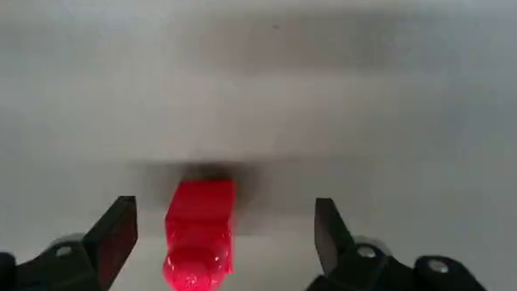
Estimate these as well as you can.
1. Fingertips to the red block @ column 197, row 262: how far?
27 millimeters
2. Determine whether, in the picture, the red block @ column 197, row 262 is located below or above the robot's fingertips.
below
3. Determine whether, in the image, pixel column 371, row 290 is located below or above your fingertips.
below
